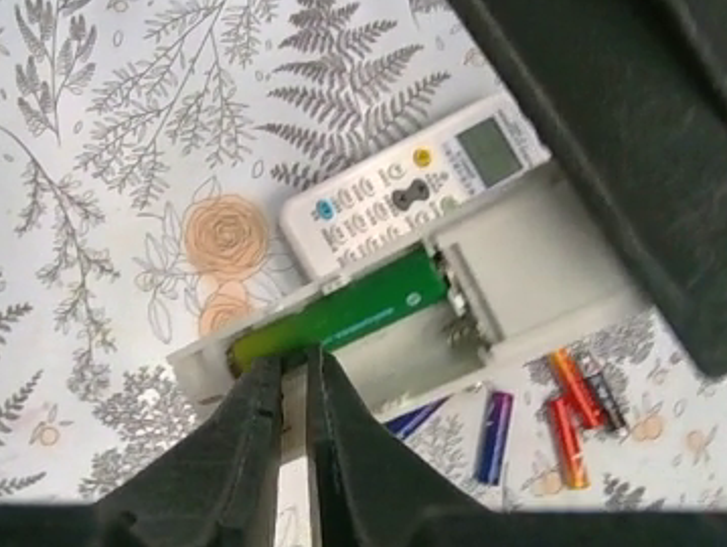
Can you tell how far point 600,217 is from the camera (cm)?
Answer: 12.0 cm.
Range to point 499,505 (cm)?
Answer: 8.1 cm.
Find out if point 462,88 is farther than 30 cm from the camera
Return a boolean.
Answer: True
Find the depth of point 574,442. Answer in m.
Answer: 0.381 m.
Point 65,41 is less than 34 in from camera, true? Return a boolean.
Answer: True
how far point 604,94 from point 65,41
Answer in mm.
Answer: 307 mm.
